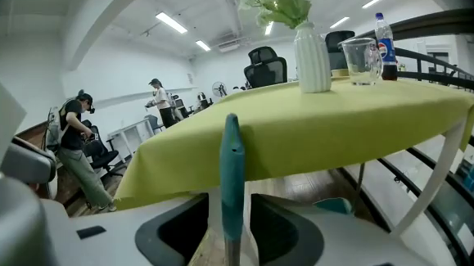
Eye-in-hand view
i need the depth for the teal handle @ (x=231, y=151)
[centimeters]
Approx. 8.1 cm.
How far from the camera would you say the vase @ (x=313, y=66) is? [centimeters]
Approx. 16.9 cm.
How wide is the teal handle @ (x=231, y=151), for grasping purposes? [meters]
Approx. 0.017 m.
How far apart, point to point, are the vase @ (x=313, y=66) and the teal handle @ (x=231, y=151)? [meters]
Approx. 0.207 m.
